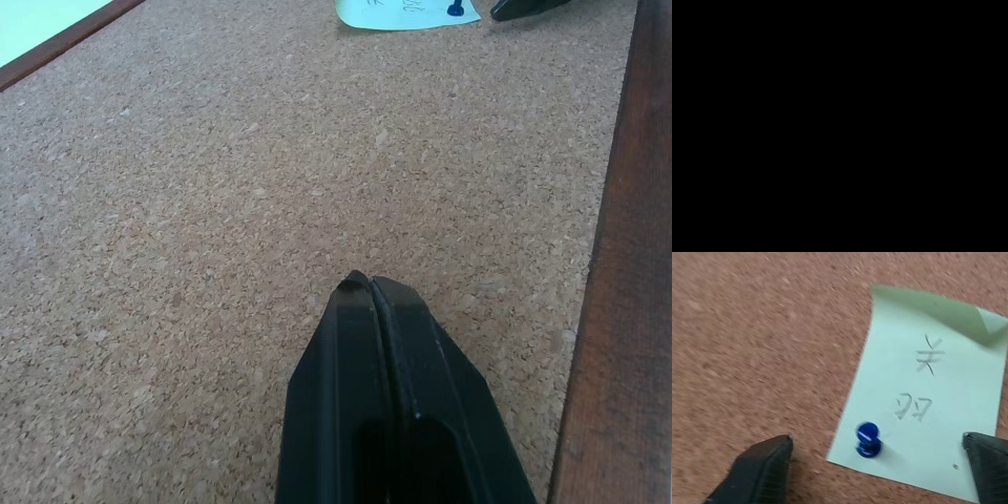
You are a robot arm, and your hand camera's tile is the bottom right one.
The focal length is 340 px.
The distance from the camera to the green note near 934,411 is 12.0 cm.
In reality, the green note near 934,411 is 5.3 cm wide.
